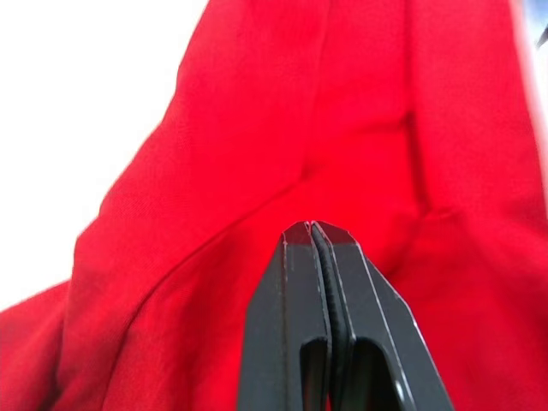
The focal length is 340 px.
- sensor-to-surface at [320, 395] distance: 6.0cm
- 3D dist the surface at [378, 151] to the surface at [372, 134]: 0.7cm
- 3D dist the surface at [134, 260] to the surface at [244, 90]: 6.6cm
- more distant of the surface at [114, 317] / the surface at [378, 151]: the surface at [378, 151]
